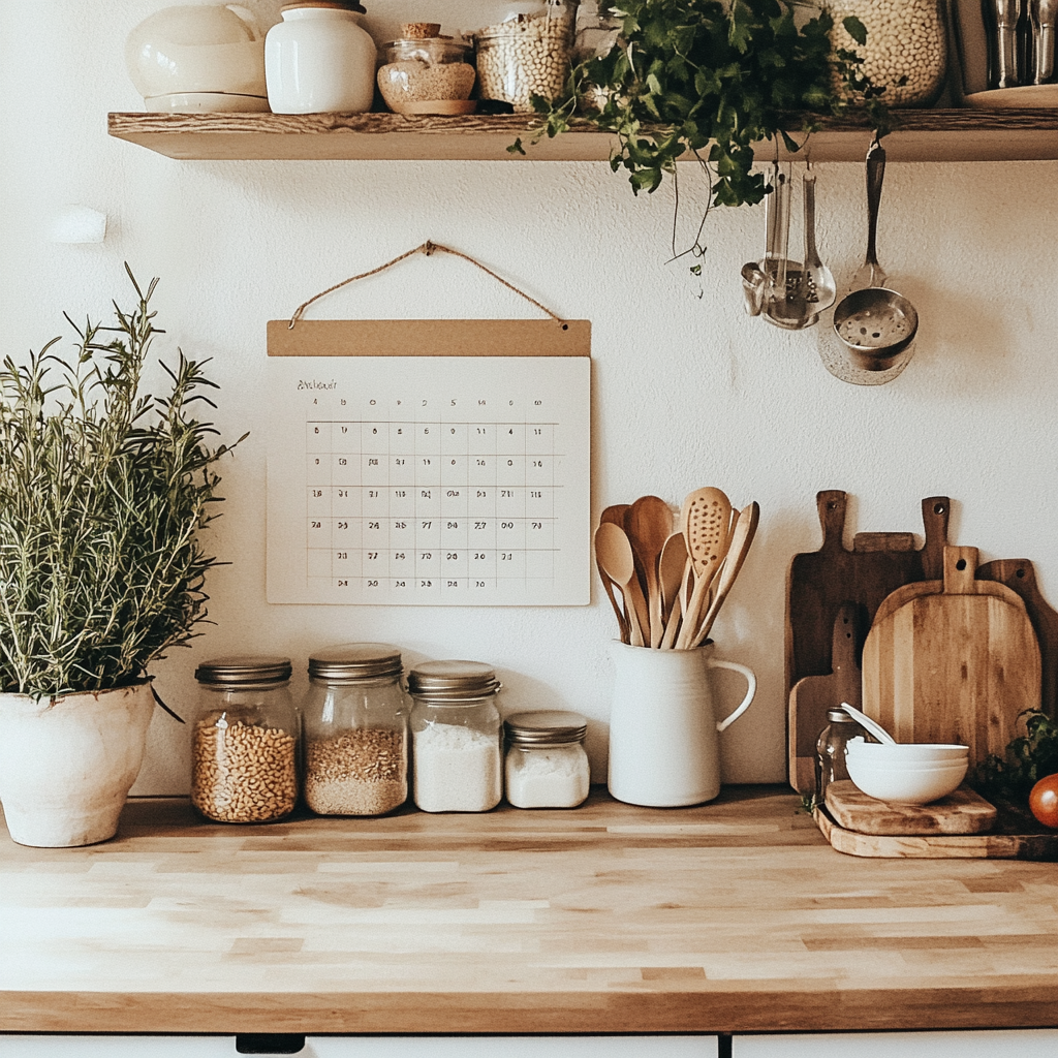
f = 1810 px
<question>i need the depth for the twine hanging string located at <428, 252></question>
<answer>5.8 ft</answer>
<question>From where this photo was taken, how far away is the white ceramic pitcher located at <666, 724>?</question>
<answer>5.6 ft</answer>
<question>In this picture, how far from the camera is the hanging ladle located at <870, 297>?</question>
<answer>5.7 ft</answer>
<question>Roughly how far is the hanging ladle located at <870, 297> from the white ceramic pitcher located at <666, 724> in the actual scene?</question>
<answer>1.5 ft</answer>
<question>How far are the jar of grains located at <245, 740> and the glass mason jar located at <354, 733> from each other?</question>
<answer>0.3 ft</answer>
